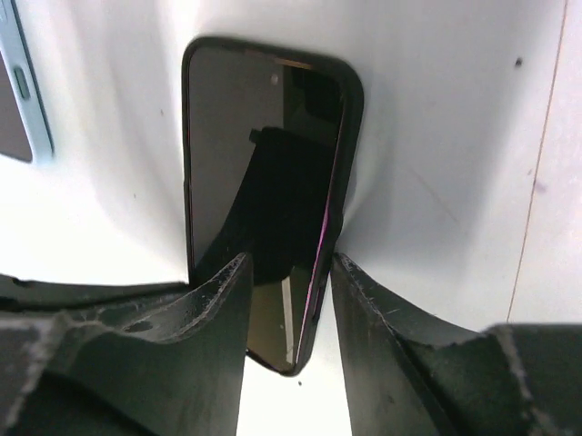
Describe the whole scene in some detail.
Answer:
A black, phone-like device with a glossy, reflective face lies on a white surface marked with small dark specks and a thin brownish line on the right. Two dark gripper fingers reach in from the bottom edge, close to the device's lower end. Part of a pale blue-edged object with a dark face shows at the upper left, and a dark object runs in from the left edge lower down.
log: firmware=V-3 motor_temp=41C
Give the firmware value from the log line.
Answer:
V-3
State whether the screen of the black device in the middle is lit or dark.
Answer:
Dark
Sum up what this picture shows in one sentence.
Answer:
A dark two-fingered gripper is positioned at the lower end of a black, phone-like device lying on a speckled white surface.
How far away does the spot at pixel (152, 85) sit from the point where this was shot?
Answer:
171 mm
